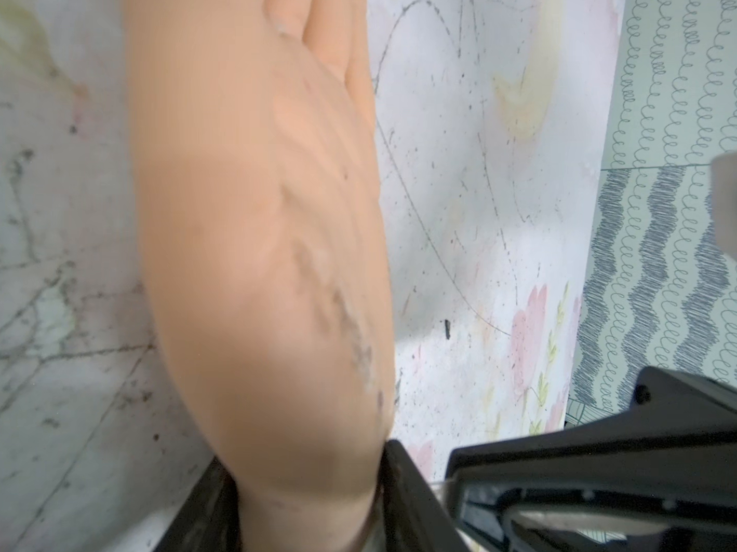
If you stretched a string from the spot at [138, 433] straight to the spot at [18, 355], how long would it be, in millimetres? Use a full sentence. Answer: A string stretched from the spot at [138, 433] to the spot at [18, 355] would measure 33 millimetres.
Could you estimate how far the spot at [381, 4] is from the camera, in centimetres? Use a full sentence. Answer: The spot at [381, 4] lies at roughly 12.6 centimetres from the camera.
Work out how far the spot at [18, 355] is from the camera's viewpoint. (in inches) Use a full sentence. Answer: The estimated depth of the spot at [18, 355] from the camera is 2.3 inches.
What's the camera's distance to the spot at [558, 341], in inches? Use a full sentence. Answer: The range from the camera to the spot at [558, 341] is 18.4 inches.
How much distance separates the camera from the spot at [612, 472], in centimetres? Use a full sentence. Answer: The distance from the camera to the spot at [612, 472] is 10.1 centimetres.
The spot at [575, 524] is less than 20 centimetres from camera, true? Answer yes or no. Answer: yes
